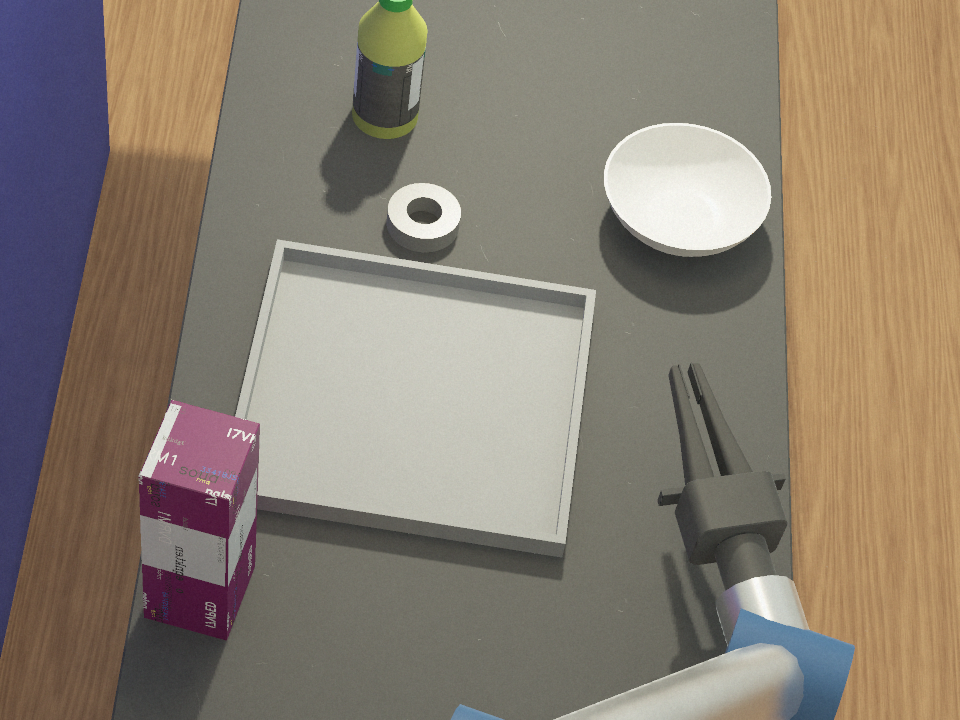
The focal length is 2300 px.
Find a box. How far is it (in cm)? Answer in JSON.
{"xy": [199, 518], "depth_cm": 166.5}
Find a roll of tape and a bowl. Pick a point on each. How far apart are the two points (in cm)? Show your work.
Roll of tape: pixel (419, 232), depth ~ 203.9 cm
Bowl: pixel (686, 189), depth ~ 212.1 cm
Difference across the image ~ 24.8 cm
Depth difference = 212.1 - 203.9 = 8.2 cm
Distance = sqrt(difference across the image**2 + depth difference**2) = sqrt(24.8**2 + 8.2**2) = 26.1 cm
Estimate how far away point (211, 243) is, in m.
2.03
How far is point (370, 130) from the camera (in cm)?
212.4
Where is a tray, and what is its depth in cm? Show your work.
Location: (418, 397)
Edge pixels: (246, 371), (579, 423)
Size in pixels = sqrt((579 - 246)**2 + (423 - 371)**2) = 337 px
Physical size ~ 28.2 cm
Depth = focal length * physical size / size in pixels = 2300 * 28.2 / 337 = 192.5 cm
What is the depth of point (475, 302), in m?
2.02
